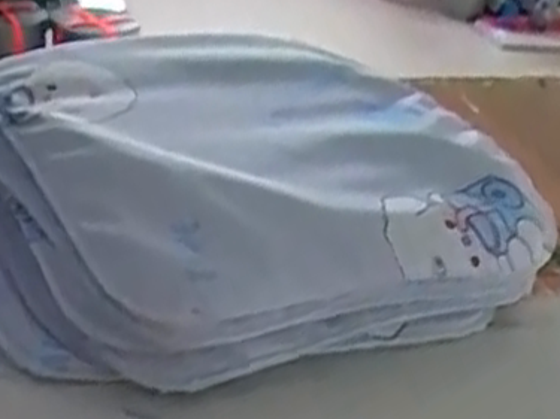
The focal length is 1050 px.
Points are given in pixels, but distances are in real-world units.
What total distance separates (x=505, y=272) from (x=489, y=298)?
0.070ft

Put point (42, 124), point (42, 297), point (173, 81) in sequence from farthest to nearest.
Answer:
point (173, 81)
point (42, 124)
point (42, 297)

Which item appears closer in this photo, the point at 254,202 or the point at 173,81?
the point at 254,202

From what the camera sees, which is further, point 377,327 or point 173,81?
point 173,81

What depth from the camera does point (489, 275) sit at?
0.658 m

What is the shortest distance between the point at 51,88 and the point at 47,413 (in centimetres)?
28.7

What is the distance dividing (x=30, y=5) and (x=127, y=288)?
1.653 metres

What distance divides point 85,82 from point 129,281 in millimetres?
238

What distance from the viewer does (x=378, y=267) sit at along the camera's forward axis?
2.065 ft

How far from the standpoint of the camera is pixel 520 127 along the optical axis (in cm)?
101.3

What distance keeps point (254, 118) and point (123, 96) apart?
0.318 feet

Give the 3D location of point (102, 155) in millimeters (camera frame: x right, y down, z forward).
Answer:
(-112, -34, 669)

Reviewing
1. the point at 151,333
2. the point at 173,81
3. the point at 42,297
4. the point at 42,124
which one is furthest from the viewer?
the point at 173,81

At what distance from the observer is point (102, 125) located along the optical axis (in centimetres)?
74.7

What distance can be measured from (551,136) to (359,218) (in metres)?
0.441

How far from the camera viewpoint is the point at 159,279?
1.925 feet

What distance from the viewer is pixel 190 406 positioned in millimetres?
587

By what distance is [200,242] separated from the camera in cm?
59.8

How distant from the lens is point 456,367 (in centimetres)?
65.4

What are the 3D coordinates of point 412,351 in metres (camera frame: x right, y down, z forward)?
(0.083, 0.088, 0.646)

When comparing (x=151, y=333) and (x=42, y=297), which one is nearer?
(x=151, y=333)

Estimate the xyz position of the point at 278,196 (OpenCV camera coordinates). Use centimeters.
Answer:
(-0.1, -0.8, 63.1)

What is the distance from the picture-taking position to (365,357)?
0.629 m
